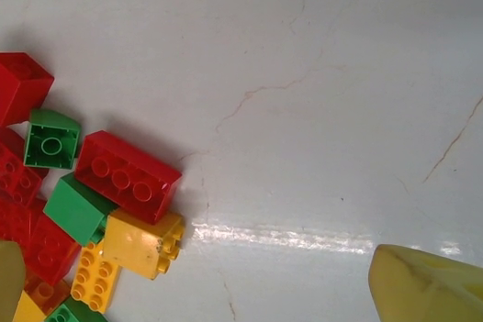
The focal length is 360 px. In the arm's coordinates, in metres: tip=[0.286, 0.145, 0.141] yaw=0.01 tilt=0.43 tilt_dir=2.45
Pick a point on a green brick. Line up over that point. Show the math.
Green brick: at (78, 209)
Spot straight below the gripper: (268, 150)
Gap right in the image ≈ -0.113 m
Gap up in the image ≈ -0.042 m
Image right, in the arm's axes = (cos(yaw), sin(yaw)) = (cos(0.01), sin(0.01)) = (1.000, 0.010)
Image up, in the arm's axes = (-sin(yaw), cos(yaw)) = (-0.010, 1.000)
Move = gap right · image right + gap up · image up = -0.113 · (1.000, 0.010) + (-0.042) · (-0.010, 1.000) = (-0.113, -0.043) m
Target = tip + move = (0.286, 0.145) + (-0.113, -0.043) = (0.173, 0.102) m
Length of the move = √((-0.113)² + (-0.043)²) = 0.121 m
Lined up before the move (within 0.02 m)? 0.121 ≥ 0.02, so no
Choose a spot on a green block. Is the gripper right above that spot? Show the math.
Green block: at (53, 134)
Spot straight below the gripper: (268, 150)
Gap right in the image ≈ -0.139 m
Gap up in the image ≈ 0.002 m
Image right, in the arm's axes = (cos(yaw), sin(yaw)) = (cos(0.01), sin(0.01)) = (1.000, 0.010)
Image up, in the arm's axes = (-sin(yaw), cos(yaw)) = (-0.010, 1.000)
Move = gap right · image right + gap up · image up = -0.139 · (1.000, 0.010) + 0.002 · (-0.010, 1.000) = (-0.139, 0.001) m
Target = tip + move = (0.286, 0.145) + (-0.139, 0.001) = (0.147, 0.146) m
Length of the move = √((-0.139)² + 0.001²) = 0.139 m
Lined up (within 0.02 m)? 0.139 ≥ 0.02, so no
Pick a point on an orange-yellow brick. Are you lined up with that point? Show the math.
Orange-yellow brick: at (95, 283)
Spot straight below the gripper: (268, 150)
Gap right in the image ≈ -0.121 m
Gap up in the image ≈ -0.110 m
Image right, in the arm's axes = (cos(yaw), sin(yaw)) = (cos(0.01), sin(0.01)) = (1.000, 0.010)
Image up, in the arm's axes = (-sin(yaw), cos(yaw)) = (-0.010, 1.000)
Move = gap right · image right + gap up · image up = -0.121 · (1.000, 0.010) + (-0.110) · (-0.010, 1.000) = (-0.120, -0.111) m
Target = tip + move = (0.286, 0.145) + (-0.120, -0.111) = (0.166, 0.034) m
Length of the move = √((-0.120)² + (-0.111)²) = 0.163 m
Lined up (within 0.02 m)? 0.163 ≥ 0.02, so no
